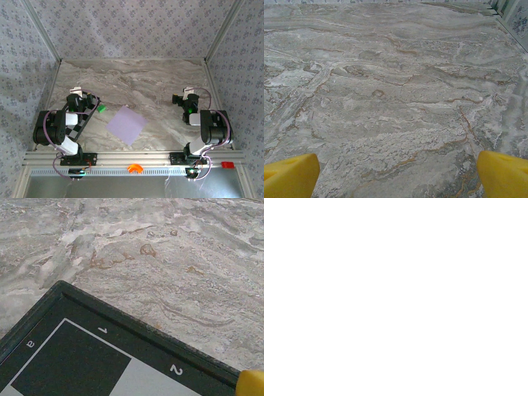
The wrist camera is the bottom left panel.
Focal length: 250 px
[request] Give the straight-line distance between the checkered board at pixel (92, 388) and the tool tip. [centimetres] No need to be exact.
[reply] 2 centimetres
